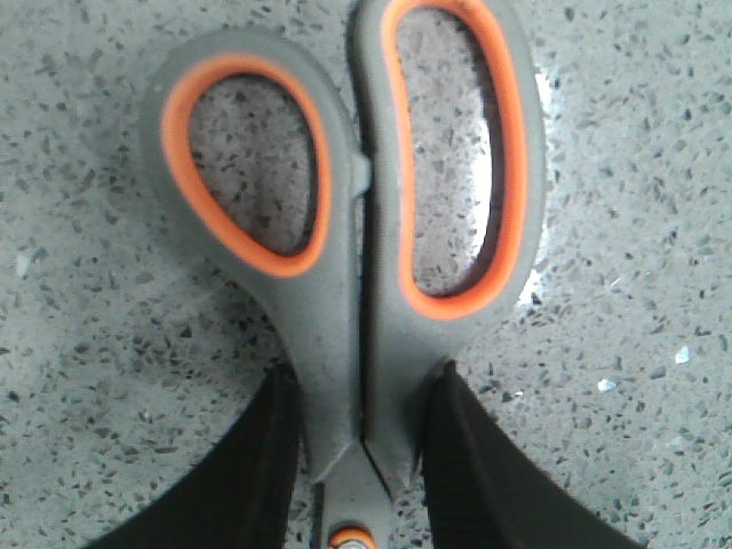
**Give the depth of the spot at (532, 45) relative to the camera. Answer in a sentence.**
The estimated depth of the spot at (532, 45) from the camera is 116mm.

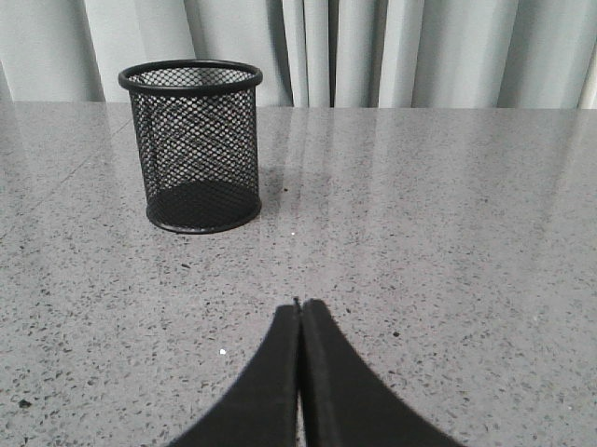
**Give the depth of the spot at (311, 304) relative to the camera. Answer in a sentence.**
The estimated depth of the spot at (311, 304) from the camera is 112mm.

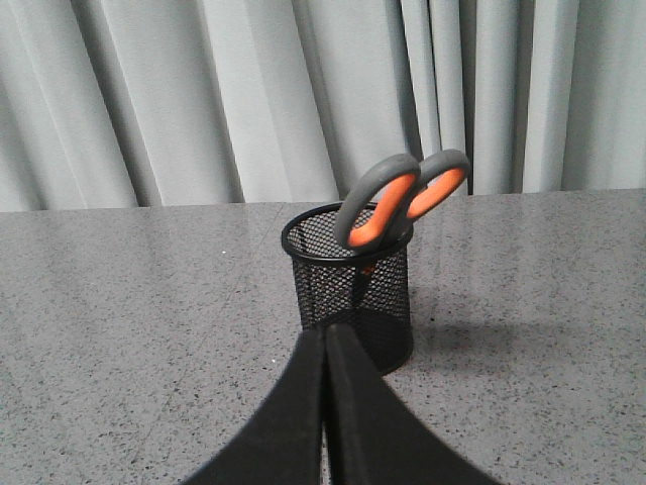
**Give the depth of the spot at (473, 358) relative to the camera. Answer in a sentence.**
The estimated depth of the spot at (473, 358) from the camera is 341mm.

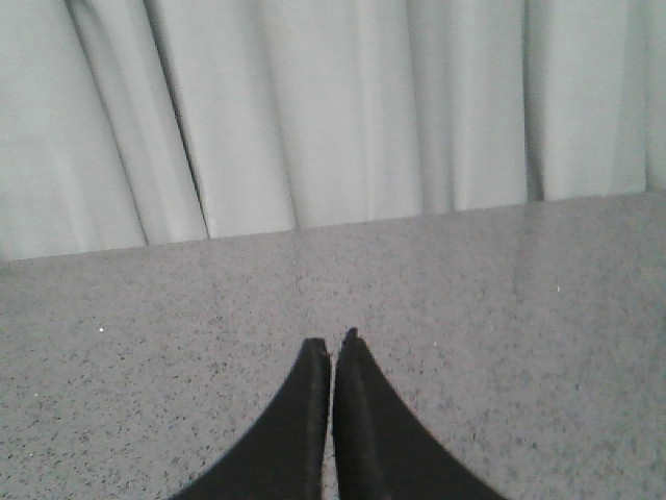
**Give the depth of the spot at (557, 85) relative to the camera. Answer in a sentence.**
The estimated depth of the spot at (557, 85) from the camera is 599mm.

